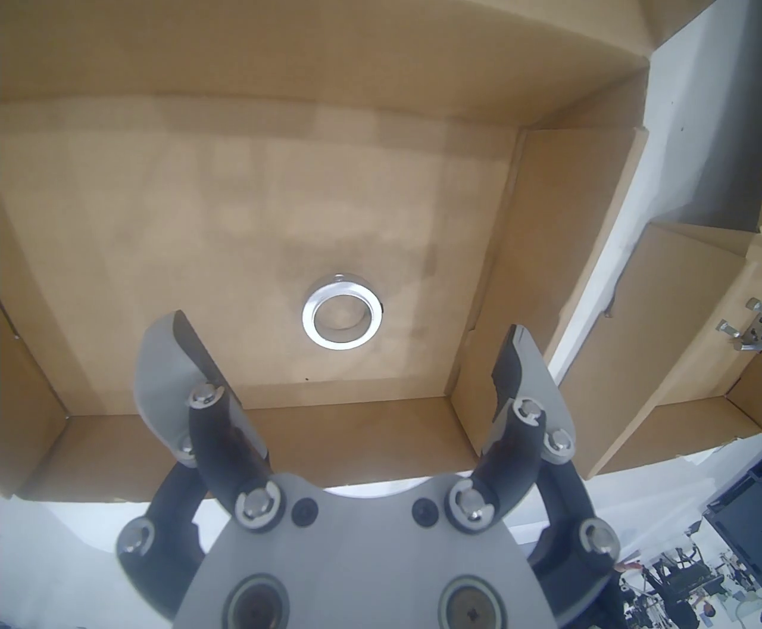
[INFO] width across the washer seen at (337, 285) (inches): 2
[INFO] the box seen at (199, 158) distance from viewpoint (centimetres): 13
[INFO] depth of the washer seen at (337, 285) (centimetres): 17
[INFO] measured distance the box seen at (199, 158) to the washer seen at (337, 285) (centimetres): 9
